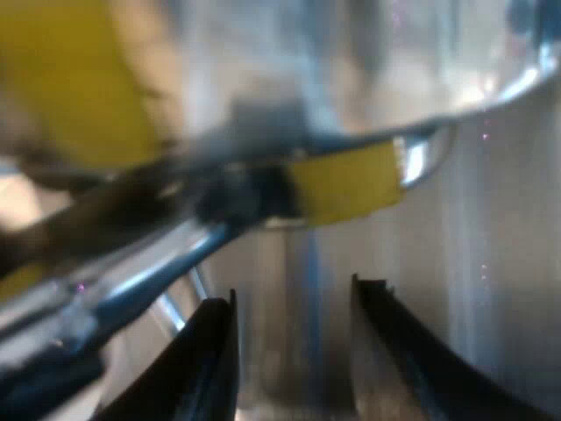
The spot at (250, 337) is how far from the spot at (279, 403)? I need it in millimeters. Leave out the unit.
31

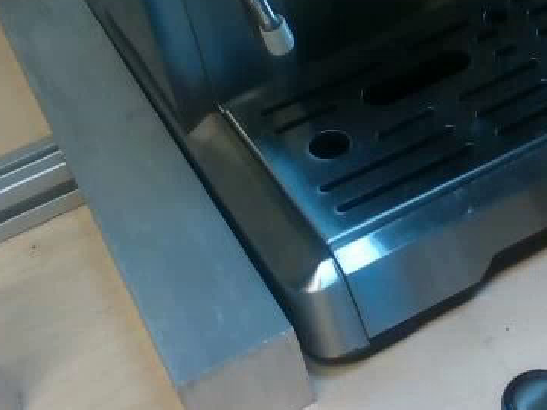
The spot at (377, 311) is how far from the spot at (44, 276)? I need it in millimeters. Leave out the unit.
183

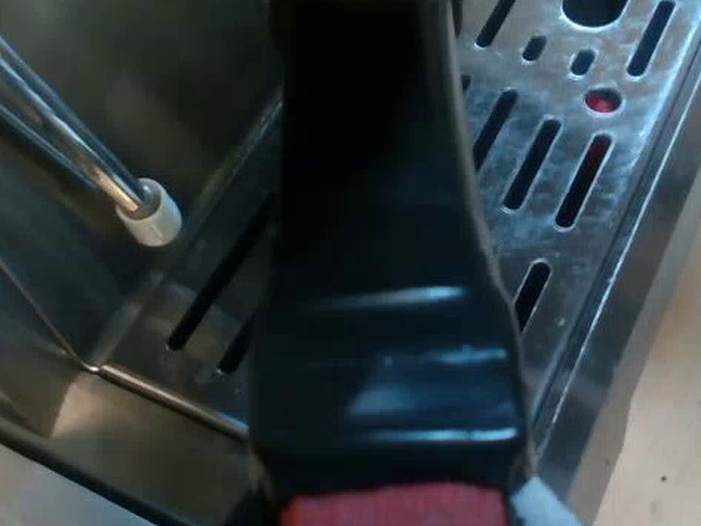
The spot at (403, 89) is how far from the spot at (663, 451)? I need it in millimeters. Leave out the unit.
208

